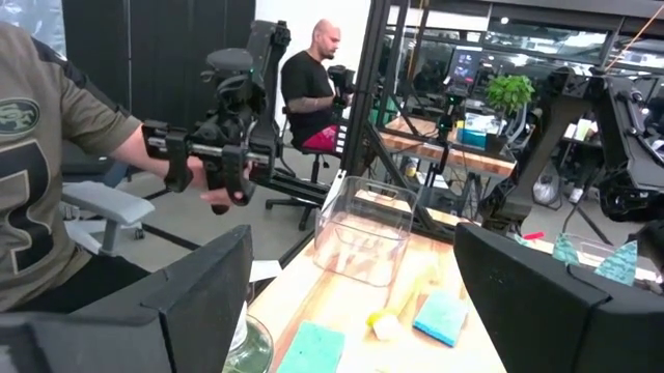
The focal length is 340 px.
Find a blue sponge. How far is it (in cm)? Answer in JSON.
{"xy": [441, 316], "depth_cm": 53.8}
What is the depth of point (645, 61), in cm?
378.3
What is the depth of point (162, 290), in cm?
6.5
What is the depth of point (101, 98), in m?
0.619
